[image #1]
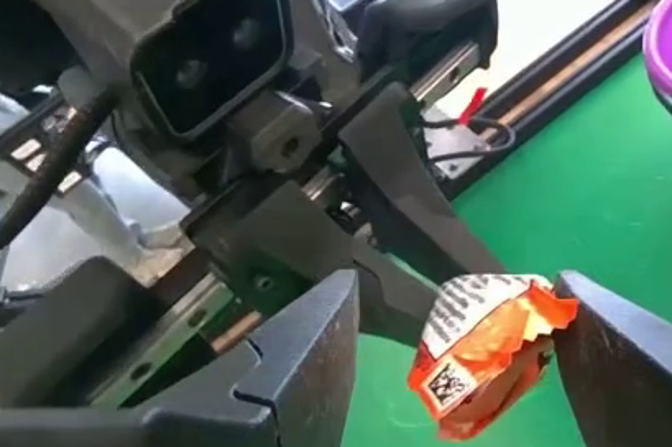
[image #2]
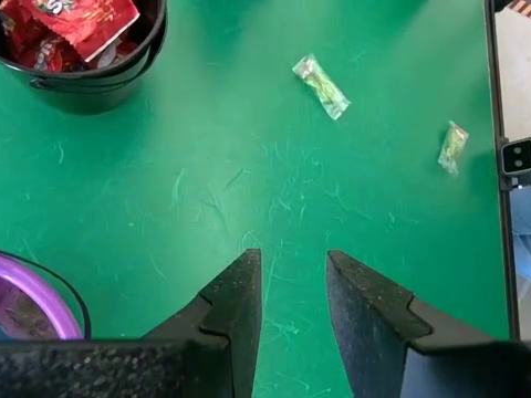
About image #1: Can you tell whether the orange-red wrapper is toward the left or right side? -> right
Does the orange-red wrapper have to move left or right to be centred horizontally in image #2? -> right
